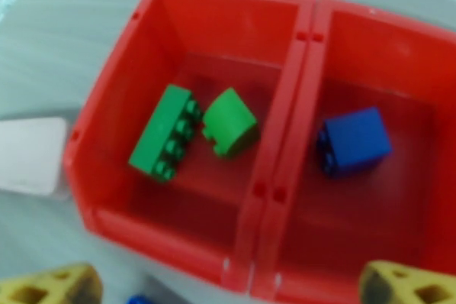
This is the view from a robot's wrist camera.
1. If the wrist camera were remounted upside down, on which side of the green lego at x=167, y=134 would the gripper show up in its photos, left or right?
Left.
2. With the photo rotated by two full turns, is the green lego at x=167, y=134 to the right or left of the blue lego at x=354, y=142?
Left.
